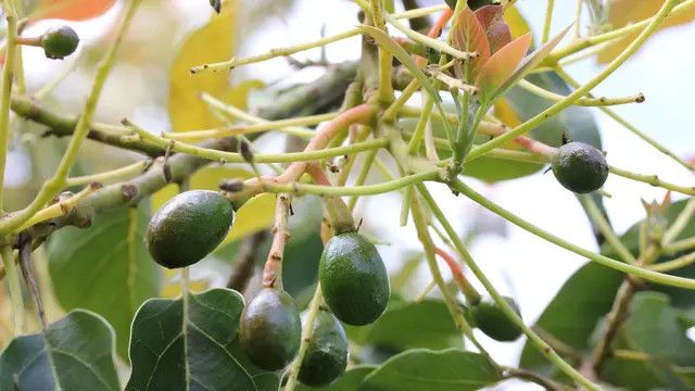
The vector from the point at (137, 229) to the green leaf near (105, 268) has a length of 23 mm.
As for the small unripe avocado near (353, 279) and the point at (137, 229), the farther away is the point at (137, 229).
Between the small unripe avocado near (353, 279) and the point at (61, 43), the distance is 124 mm.
